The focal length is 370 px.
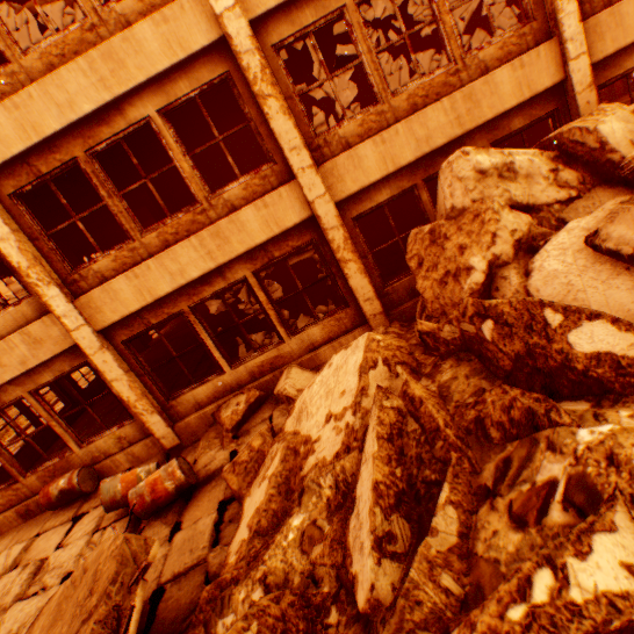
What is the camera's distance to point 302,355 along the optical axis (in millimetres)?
7708

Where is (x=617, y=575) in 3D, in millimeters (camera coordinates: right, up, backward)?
(1543, -1329, -1838)

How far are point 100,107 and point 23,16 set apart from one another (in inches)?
190

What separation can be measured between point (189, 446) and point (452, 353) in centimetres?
612

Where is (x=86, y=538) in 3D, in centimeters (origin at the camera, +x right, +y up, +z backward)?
(-385, -372, -625)

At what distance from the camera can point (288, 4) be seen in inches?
235

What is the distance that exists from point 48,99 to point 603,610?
8.46 meters

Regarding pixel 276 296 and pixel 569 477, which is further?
pixel 276 296

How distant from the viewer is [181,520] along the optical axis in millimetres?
5669

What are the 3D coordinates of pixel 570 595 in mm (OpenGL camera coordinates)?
(1227, -1345, -1732)

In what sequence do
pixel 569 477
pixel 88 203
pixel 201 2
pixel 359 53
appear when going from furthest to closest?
pixel 88 203, pixel 359 53, pixel 201 2, pixel 569 477

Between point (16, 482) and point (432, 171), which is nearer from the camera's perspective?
point (432, 171)

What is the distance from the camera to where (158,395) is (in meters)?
7.68

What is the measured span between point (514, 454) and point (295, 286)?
11.7 meters

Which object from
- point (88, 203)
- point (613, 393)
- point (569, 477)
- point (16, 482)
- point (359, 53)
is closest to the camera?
point (569, 477)

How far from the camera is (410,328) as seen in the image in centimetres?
712

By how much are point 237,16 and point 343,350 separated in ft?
17.4

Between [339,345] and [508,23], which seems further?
[508,23]

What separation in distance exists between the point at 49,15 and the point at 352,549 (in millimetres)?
11809

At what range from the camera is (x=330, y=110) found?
13.3 m

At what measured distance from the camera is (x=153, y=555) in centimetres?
352

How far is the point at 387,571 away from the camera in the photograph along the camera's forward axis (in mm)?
2715

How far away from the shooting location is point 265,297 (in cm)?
729
